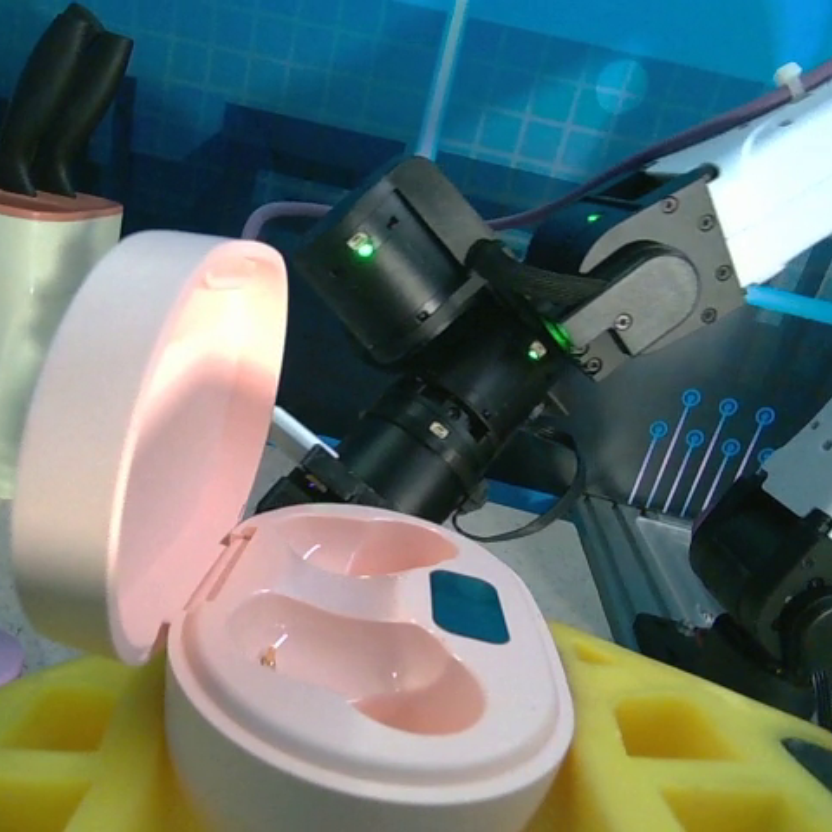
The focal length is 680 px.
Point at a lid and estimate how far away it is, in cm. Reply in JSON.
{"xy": [203, 333], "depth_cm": 8.4}
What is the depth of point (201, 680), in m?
0.06
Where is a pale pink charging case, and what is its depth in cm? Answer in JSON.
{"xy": [453, 718], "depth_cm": 6.3}
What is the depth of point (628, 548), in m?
0.60
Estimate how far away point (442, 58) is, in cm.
59.2
